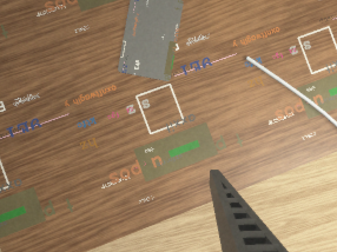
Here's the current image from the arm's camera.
lateral/vertical alignment correction for the card
Use inches. Use a full sentence.
=> To point right at the card, I need to shift 0.9 in right and 0.4 in up.
